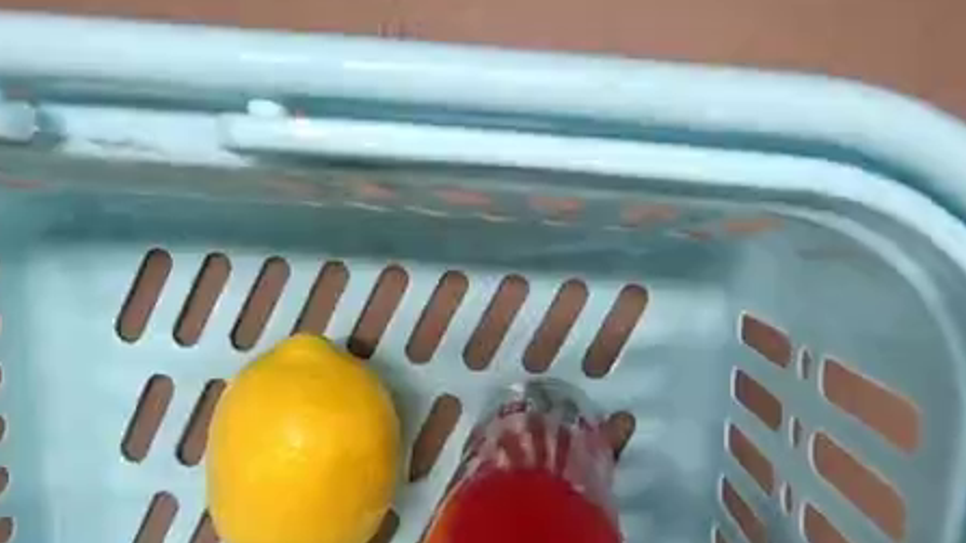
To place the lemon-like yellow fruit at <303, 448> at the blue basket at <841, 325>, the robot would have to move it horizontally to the right in the image.
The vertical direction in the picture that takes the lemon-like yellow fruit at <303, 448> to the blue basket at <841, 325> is up.
